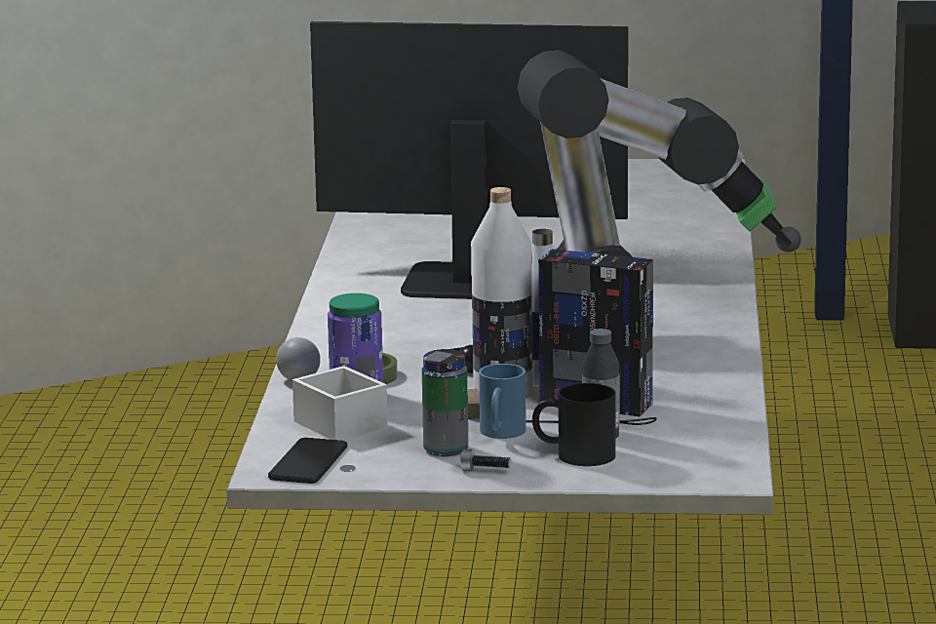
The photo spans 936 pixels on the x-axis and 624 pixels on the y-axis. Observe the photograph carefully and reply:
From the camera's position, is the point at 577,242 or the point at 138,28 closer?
the point at 577,242

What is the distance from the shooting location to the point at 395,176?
472.9 cm

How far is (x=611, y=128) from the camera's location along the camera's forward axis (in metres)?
4.325

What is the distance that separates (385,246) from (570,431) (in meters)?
1.080

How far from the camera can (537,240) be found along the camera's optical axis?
166.96 inches

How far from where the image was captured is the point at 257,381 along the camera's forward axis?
680.6 centimetres

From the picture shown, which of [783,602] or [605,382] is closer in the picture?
[605,382]

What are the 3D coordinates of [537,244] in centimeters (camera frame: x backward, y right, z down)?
(-424.3, 10.3, -10.0)

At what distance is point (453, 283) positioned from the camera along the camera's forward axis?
474.2 cm

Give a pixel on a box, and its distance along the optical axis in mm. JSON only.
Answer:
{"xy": [591, 305], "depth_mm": 4139}

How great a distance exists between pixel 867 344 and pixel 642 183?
1811 millimetres

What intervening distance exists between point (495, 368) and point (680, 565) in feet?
5.636

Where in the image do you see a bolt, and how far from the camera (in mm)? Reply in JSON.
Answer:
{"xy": [482, 460], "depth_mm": 3962}

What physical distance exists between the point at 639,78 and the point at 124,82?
1399mm

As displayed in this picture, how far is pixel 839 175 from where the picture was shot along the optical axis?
704.2 cm

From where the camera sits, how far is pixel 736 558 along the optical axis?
5769 millimetres

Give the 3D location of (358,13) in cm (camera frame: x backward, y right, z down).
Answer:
(-690.8, -26.3, -71.6)

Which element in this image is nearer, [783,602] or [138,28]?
[783,602]

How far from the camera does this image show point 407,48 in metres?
4.657
